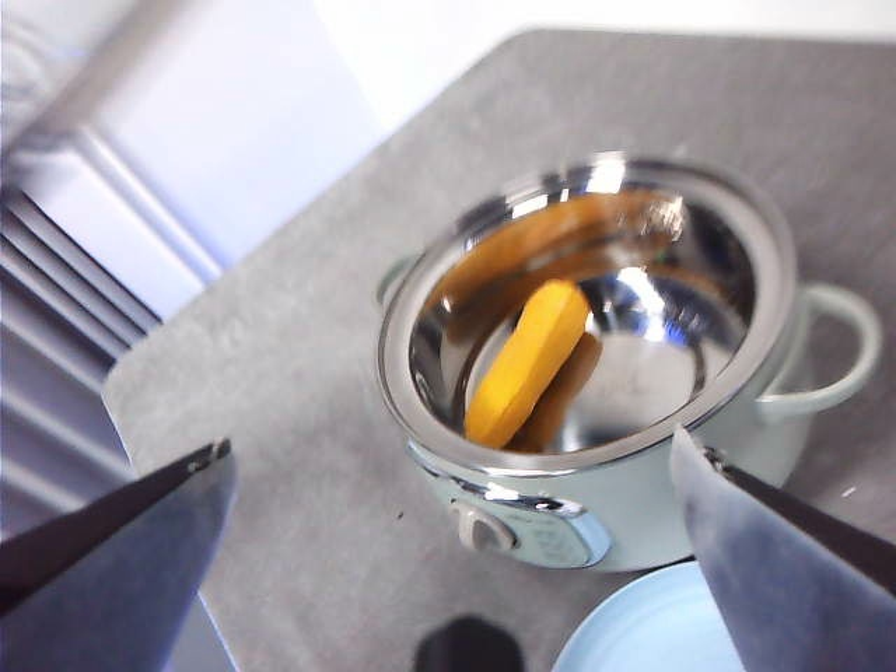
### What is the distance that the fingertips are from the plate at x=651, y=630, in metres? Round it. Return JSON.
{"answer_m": 0.27}

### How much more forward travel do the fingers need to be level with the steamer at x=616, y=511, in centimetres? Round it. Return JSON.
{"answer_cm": 14}

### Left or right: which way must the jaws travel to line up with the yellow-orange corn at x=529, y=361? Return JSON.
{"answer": "right"}

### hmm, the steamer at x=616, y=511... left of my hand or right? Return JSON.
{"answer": "right"}

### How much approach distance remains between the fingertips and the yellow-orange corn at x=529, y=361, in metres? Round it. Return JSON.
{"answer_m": 0.26}

